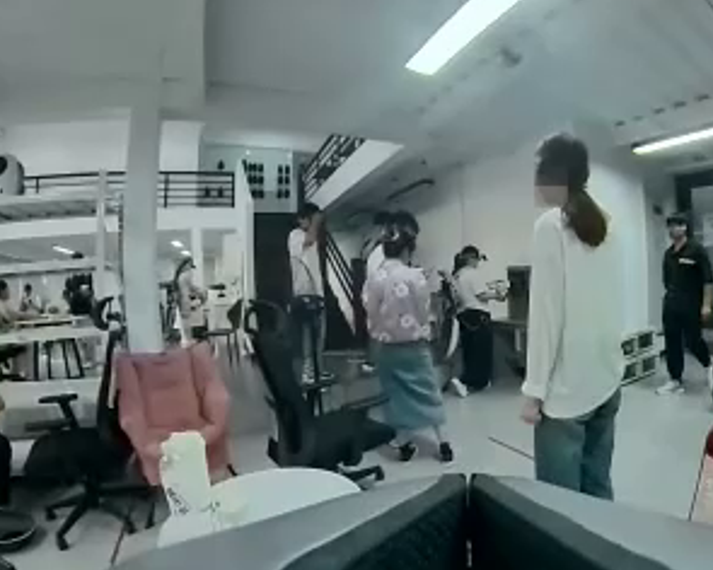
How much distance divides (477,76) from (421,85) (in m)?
0.482

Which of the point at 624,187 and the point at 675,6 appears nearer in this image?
the point at 675,6

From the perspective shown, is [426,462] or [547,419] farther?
[426,462]

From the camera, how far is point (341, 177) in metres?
4.992

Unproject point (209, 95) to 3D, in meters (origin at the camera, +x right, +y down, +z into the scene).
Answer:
(-1.252, -1.511, 2.856)

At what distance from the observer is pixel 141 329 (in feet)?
8.954

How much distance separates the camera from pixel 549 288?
3.320 ft

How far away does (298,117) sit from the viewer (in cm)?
310.1

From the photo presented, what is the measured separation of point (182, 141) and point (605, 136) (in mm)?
8112

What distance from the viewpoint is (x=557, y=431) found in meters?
1.009

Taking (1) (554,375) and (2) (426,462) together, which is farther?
(2) (426,462)

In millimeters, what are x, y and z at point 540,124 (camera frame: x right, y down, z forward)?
(1833, -1729, 3308)

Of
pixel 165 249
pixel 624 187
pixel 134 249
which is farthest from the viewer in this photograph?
pixel 165 249

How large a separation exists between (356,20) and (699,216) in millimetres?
4933

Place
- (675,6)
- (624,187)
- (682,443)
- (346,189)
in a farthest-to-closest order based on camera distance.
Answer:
(346,189) > (624,187) > (682,443) > (675,6)

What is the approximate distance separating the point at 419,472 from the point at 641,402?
2.123 metres

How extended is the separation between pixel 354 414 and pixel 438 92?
8.831 ft

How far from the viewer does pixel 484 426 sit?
2.704 m

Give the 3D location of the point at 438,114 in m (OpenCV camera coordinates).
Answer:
(0.690, -1.576, 3.132)

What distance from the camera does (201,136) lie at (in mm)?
7958

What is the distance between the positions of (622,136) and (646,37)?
5.440 feet

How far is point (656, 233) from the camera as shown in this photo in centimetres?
363.5

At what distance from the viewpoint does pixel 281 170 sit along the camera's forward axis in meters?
6.870
